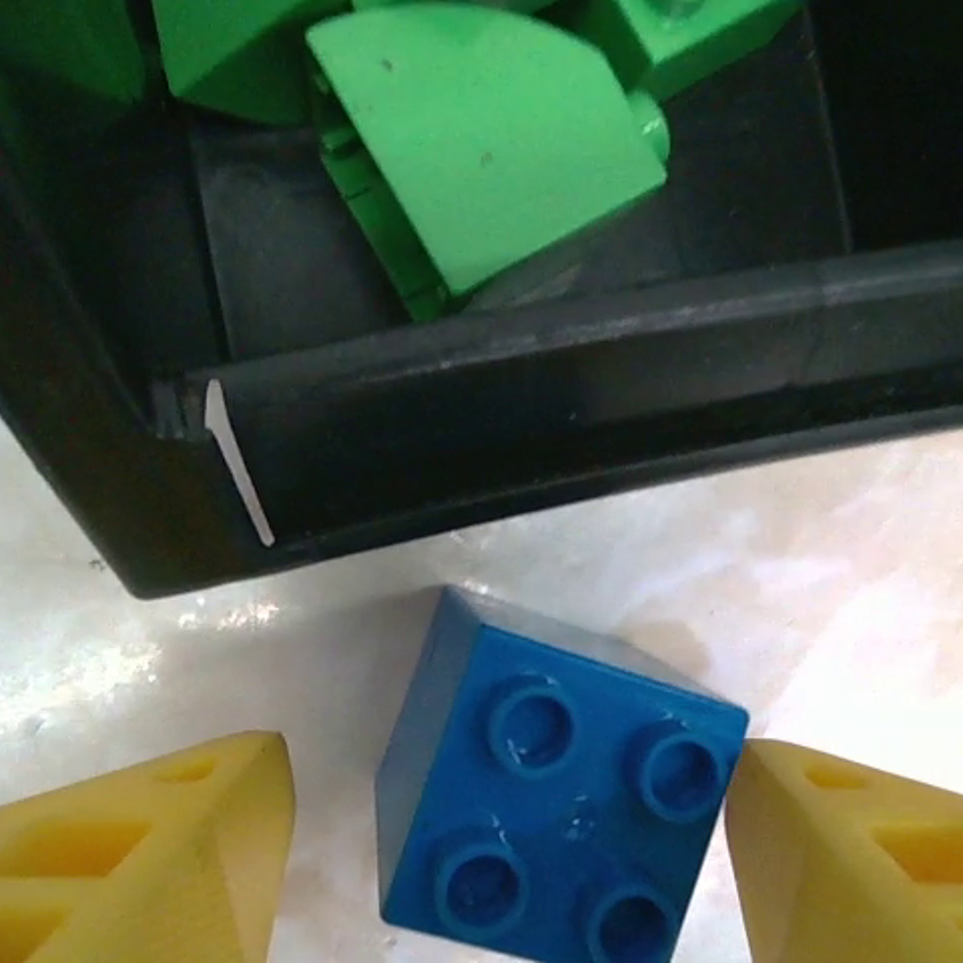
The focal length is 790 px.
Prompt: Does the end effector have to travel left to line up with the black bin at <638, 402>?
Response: no

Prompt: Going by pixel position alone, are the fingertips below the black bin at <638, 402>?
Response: yes

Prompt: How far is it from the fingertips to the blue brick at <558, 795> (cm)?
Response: about 1.5 cm

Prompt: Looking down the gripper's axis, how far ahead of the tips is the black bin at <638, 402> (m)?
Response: about 0.012 m

